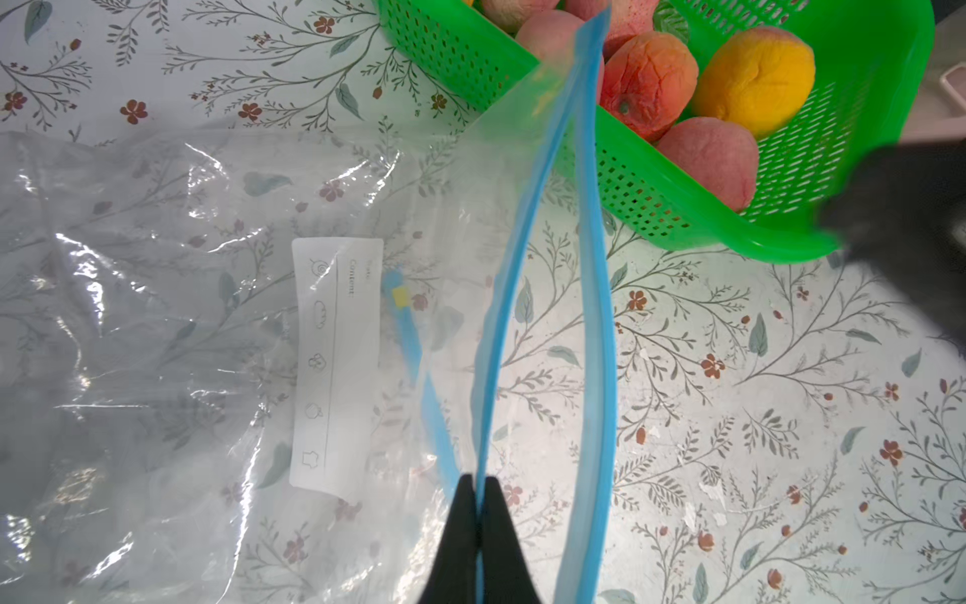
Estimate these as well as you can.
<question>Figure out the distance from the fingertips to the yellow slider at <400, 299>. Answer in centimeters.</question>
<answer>It's 15.9 cm.</answer>
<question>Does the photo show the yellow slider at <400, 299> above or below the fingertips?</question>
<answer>In the photo, the yellow slider at <400, 299> is above the fingertips.</answer>
